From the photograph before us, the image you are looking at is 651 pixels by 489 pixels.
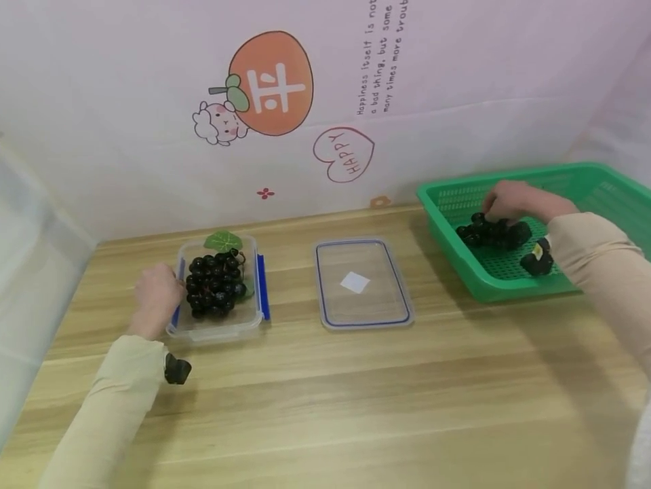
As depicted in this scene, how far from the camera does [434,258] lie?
643 millimetres

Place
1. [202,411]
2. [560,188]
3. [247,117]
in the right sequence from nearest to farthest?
[202,411] < [247,117] < [560,188]

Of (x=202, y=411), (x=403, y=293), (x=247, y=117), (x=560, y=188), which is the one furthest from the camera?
(x=560, y=188)

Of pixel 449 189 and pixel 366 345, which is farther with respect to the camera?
pixel 449 189

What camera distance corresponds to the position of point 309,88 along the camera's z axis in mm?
483

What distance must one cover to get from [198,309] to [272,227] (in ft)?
0.86

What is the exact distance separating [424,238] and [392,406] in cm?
36.1

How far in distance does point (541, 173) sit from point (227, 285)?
601 mm

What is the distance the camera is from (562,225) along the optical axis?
41.3 cm

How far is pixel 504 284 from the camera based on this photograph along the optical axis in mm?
467

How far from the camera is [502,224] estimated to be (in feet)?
1.86

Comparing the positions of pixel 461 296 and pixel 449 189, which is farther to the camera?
pixel 449 189

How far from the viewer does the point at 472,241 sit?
59.0cm

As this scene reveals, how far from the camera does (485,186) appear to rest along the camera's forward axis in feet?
2.15

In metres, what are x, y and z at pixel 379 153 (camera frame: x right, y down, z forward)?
(0.097, -0.188, 0.620)

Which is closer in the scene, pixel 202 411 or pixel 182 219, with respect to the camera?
pixel 202 411

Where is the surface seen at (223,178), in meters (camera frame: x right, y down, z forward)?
(-0.194, -0.140, 0.592)

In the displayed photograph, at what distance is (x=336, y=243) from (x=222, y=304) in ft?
0.87

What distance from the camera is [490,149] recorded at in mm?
684

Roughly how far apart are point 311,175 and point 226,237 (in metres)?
0.21

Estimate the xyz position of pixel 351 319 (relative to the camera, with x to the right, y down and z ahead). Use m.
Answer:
(0.040, 0.133, 0.527)

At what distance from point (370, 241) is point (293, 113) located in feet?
0.99

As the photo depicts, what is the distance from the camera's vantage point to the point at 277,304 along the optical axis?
1.792 ft
